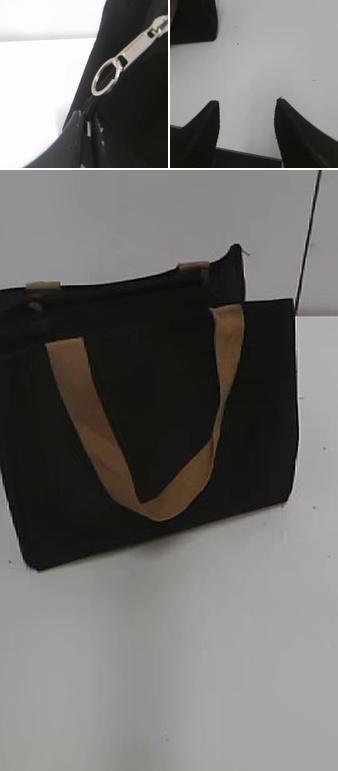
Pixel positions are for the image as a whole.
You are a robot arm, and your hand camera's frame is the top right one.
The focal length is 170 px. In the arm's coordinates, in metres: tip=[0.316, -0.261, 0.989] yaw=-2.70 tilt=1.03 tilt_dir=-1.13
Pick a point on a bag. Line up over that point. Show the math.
Bag: at (178, 17)
Spot straight below the gripper: (246, 161)
Gap right in the picture ≈ -0.149 m
Gap up in the picture ≈ 0.288 m
Picture right, in the arm's axes = (cos(yaw), sin(yaw)) = (cos(-2.70), sin(-2.70)) = (-0.904, -0.427)
Picture up, in the arm's axes = (-sin(yaw), cos(yaw)) = (0.427, -0.904)
Move = gap right * picture right + gap up * picture up = -0.149 * (-0.904, -0.427) + 0.288 * (0.427, -0.904) = (0.258, -0.197) m
Target = tip + move = (0.316, -0.261) + (0.258, -0.197) = (0.574, -0.458) m
Distance to move = sqrt(0.258^2 + (-0.197)^2) = 0.325 m
Lined up before moving (within 0.02 m)? 0.325 >= 0.02, so no
